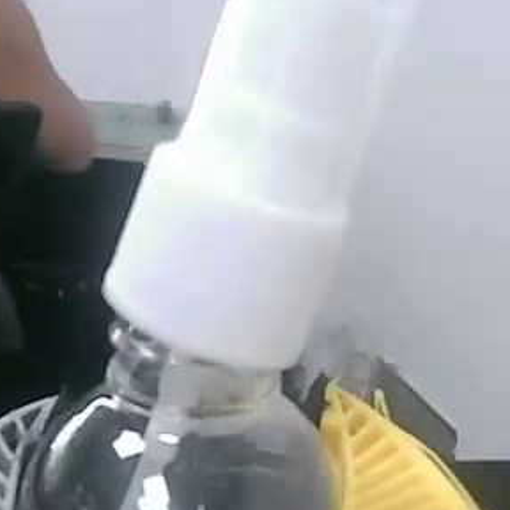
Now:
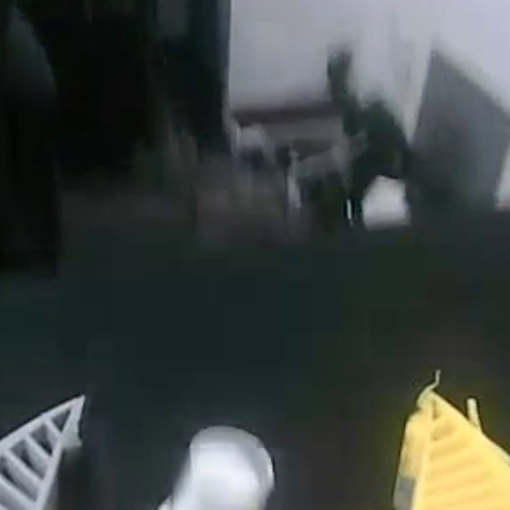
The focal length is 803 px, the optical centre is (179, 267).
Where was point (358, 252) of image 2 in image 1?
hidden
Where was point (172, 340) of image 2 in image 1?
out of view
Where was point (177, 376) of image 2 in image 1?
out of view
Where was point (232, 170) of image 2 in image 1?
hidden
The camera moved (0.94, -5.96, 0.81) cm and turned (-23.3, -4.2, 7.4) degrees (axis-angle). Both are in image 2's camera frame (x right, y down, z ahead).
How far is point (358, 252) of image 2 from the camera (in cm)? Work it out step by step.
In image 1: hidden, so can't triangulate
Depth by eye ≈ 44.7 cm
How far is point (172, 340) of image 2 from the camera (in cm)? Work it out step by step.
In image 1: out of view, so can't triangulate
Depth by eye ≈ 39.9 cm
